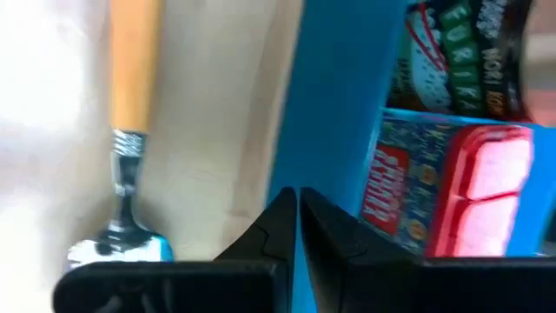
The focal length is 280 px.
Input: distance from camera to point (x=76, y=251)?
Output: 11.8 centimetres.
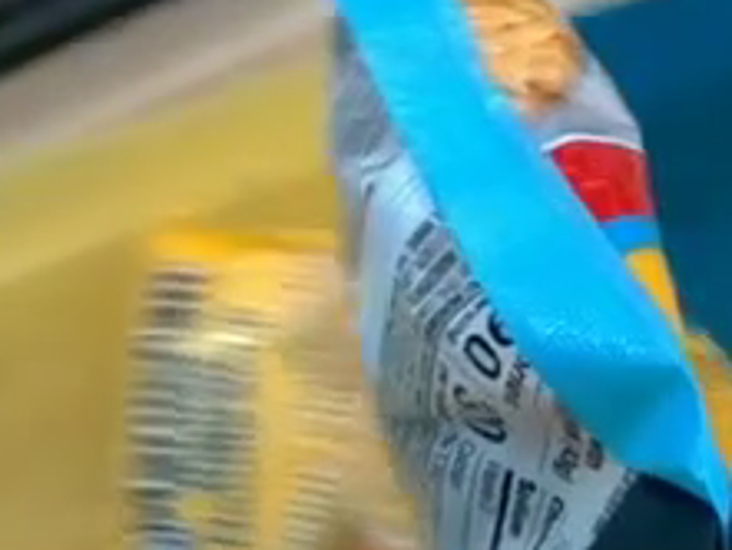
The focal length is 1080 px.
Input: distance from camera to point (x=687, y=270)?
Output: 37.7 centimetres.
